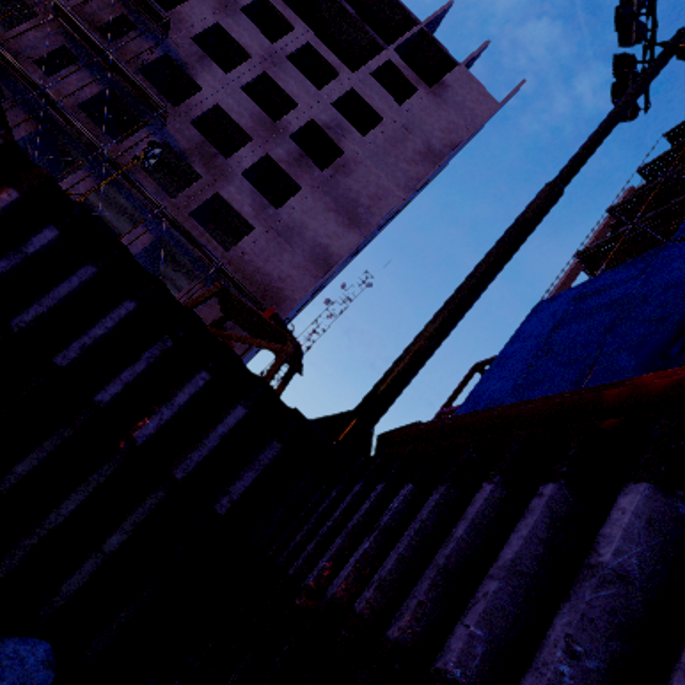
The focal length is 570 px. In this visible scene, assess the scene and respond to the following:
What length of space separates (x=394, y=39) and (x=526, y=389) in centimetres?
3282

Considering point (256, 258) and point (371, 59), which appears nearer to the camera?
point (256, 258)

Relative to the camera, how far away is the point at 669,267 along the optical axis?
1768 cm

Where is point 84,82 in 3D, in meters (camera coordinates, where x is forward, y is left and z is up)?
(30.73, 13.76, 14.03)

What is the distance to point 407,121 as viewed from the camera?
36899mm

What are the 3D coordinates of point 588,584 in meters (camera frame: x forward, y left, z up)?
(1.89, -0.82, -0.80)

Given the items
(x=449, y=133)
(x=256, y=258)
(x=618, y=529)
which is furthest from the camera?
(x=449, y=133)

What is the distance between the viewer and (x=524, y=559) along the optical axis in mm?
2319

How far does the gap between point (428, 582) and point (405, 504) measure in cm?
106

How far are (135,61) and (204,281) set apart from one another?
13364mm

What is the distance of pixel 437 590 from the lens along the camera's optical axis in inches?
106

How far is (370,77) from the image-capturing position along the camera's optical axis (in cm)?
3675

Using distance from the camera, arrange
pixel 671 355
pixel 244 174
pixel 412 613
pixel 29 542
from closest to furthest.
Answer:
pixel 412 613 → pixel 29 542 → pixel 671 355 → pixel 244 174

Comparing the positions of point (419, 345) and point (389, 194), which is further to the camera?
point (389, 194)

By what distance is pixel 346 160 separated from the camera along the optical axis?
114 ft

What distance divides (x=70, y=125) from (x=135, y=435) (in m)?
29.3

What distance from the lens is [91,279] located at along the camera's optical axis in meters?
5.64

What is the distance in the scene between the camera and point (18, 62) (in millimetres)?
28140

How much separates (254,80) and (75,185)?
45.9 feet

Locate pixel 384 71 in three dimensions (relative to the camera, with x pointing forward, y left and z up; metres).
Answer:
(39.39, -3.05, 19.33)

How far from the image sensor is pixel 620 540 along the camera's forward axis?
1.93 m

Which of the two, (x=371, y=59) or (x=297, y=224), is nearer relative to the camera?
(x=297, y=224)

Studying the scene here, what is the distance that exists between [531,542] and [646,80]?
1089cm
